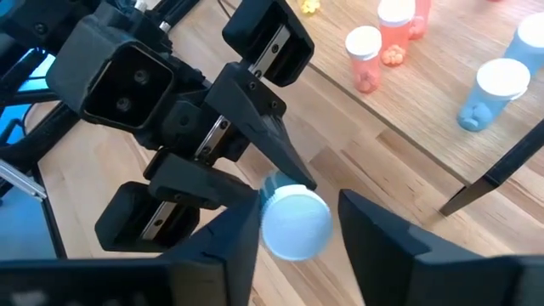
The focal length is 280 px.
[request] Scanning the image right to left, which of the pink bottle at (363, 39) or the pale blue bottle at (503, 76) would the arm reach last?
[reply] the pink bottle
[request] Suppose a gust pushed the pale blue bottle at (503, 76) rightward in the camera's view. Would that bring it nearer to the pink bottle at (363, 39) side to side?
[reply] no
